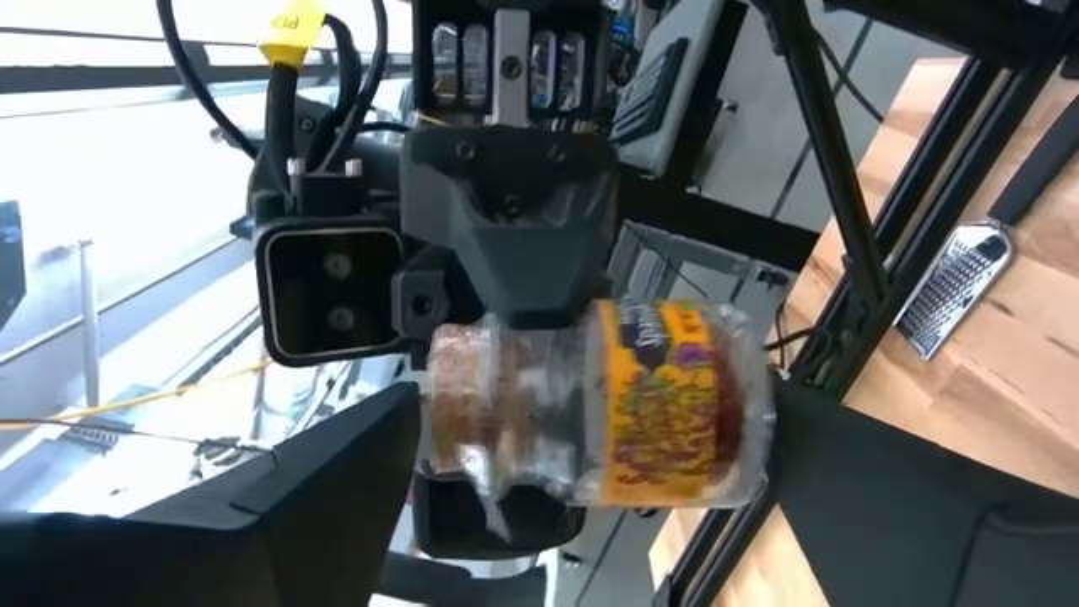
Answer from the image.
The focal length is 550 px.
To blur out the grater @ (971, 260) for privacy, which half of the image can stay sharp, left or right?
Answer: left
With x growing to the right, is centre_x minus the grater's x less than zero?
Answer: yes
